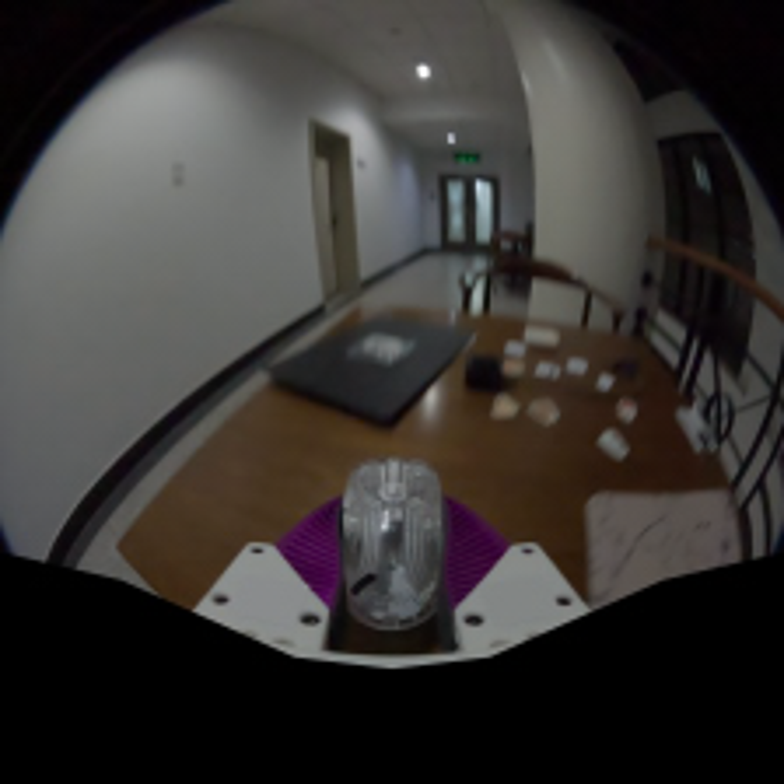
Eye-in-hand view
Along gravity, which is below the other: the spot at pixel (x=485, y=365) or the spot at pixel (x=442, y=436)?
The spot at pixel (x=442, y=436).
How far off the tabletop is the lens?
About 8.5 inches.
